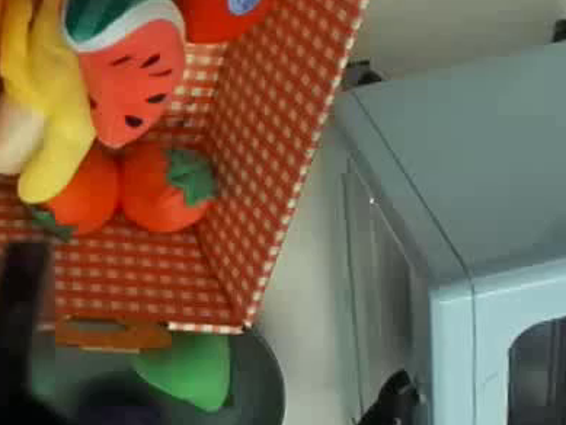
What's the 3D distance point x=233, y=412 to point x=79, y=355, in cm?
13.0 cm or so.
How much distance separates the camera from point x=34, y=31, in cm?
About 53.1 cm.
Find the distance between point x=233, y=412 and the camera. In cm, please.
Estimated at 75.1 cm.
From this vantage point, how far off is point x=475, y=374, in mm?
Maybe 515 mm.
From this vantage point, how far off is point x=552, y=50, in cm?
64.4 cm from the camera.
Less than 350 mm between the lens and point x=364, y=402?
No
